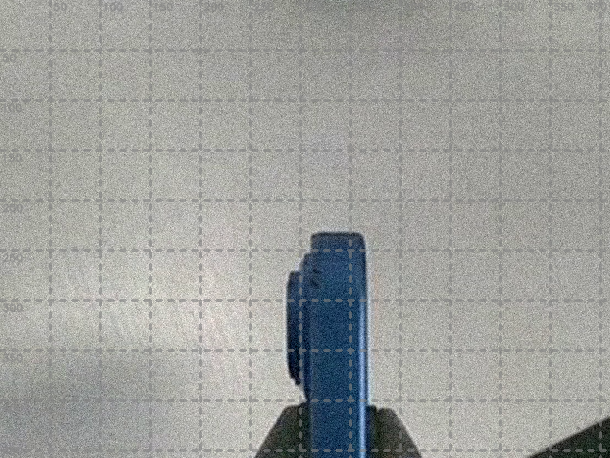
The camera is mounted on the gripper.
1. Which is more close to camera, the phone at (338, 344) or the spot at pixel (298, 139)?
the phone at (338, 344)
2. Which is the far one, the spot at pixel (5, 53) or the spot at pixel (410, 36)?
the spot at pixel (410, 36)
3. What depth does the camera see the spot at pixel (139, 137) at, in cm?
around 37.4 centimeters
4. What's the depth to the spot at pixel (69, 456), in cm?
around 34.6 centimeters
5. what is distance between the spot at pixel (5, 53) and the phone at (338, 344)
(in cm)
around 28.2 centimeters
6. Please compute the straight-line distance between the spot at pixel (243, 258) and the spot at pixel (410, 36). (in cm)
around 13.7 centimeters
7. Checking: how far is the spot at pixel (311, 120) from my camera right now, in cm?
around 40.3 centimeters
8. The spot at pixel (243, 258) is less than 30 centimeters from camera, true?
no
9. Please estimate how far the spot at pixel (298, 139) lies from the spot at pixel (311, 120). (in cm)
around 1.2 centimeters
